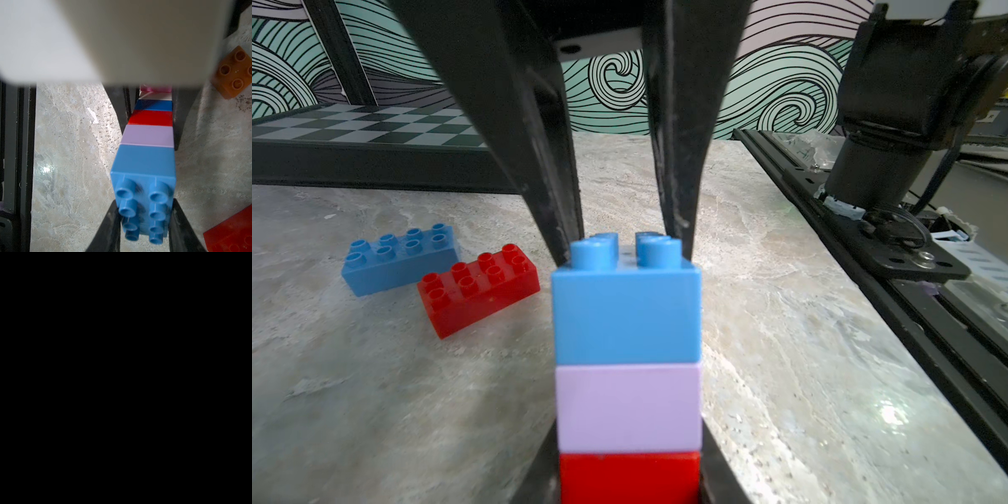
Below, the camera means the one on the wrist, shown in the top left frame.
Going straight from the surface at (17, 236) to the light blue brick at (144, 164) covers 27.7 cm.
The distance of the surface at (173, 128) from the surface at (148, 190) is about 4.9 cm.
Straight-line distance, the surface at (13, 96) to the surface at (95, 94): 12.3 cm.
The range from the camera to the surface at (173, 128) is 10.3 cm.
